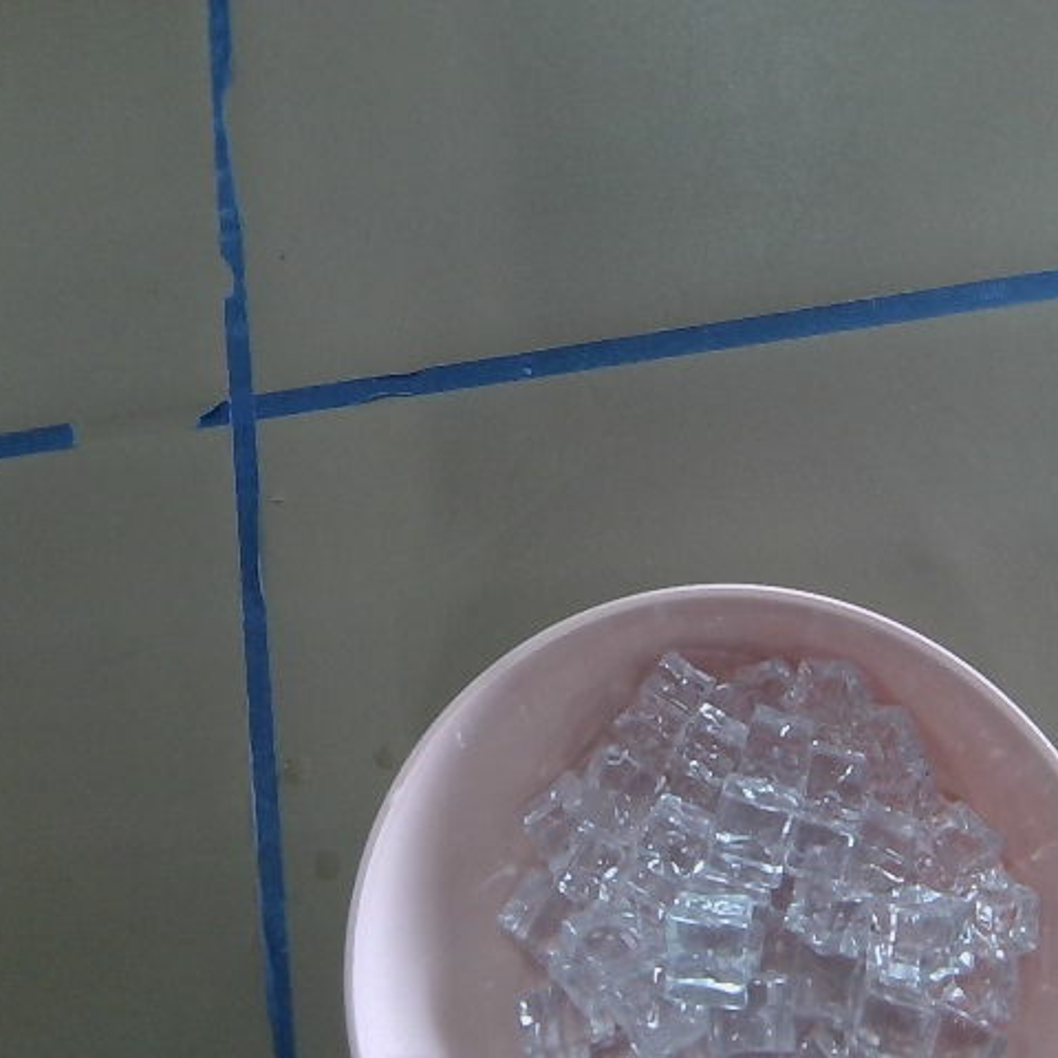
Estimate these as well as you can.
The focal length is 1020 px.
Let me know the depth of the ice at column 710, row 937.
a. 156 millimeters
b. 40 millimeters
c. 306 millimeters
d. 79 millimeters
c
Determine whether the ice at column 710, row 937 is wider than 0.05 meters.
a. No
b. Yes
a
